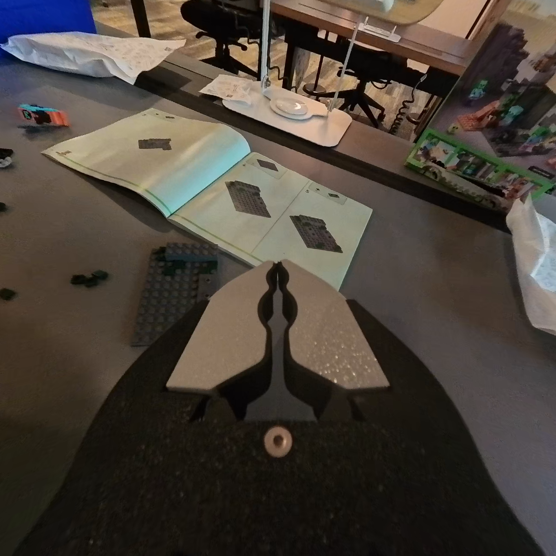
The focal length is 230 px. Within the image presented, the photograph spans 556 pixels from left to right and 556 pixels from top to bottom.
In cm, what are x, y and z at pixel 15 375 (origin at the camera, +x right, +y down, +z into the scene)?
(-18.1, 6.7, 16.1)

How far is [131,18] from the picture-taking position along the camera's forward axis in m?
2.652

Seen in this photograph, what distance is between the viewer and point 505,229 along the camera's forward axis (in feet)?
1.162

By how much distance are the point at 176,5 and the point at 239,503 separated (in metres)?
5.276

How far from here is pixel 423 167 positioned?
39.6cm

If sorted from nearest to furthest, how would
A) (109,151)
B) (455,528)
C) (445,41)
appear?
1. (455,528)
2. (109,151)
3. (445,41)

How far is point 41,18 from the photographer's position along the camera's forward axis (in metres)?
0.409

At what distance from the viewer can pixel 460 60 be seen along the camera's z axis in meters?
1.150

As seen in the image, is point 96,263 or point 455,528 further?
point 96,263

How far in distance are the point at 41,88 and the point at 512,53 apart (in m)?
0.651

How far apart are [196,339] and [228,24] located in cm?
242.3

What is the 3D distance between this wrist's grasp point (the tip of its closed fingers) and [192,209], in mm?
171

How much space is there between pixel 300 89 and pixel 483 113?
267.5 cm

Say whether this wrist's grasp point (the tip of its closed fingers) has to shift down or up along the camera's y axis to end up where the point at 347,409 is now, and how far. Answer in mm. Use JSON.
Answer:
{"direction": "down", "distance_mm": 42}

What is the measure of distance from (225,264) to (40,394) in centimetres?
16.2

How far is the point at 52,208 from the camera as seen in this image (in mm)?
242

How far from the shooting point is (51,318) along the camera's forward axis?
185mm

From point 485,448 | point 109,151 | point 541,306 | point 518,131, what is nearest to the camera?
point 485,448

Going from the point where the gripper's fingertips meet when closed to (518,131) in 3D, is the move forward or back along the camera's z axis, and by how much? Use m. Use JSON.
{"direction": "forward", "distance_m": 0.173}

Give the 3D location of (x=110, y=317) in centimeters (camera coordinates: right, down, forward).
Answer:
(-13.8, 3.3, 19.2)

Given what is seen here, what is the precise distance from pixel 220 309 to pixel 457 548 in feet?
0.264

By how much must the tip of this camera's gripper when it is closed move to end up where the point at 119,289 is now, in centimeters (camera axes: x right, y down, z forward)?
(-14.1, 1.9, 6.2)

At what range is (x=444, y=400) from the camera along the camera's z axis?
6.1 centimetres

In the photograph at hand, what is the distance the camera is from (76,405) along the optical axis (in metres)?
0.158

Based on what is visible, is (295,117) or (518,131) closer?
(518,131)

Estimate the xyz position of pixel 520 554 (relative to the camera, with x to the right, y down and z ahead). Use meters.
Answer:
(0.040, 0.046, 0.039)
